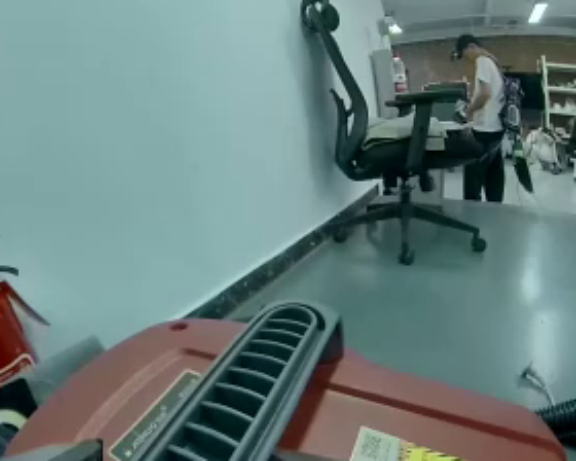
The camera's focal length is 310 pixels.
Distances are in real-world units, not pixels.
Straight-line distance, the spot at pixel (305, 68) to the spot at pixel (19, 60): 1.199 m.
For the spot at pixel (305, 68) versus the spot at pixel (264, 33), closer to the camera is the spot at pixel (264, 33).
The camera sees the spot at pixel (379, 392) at a depth of 0.133 m.
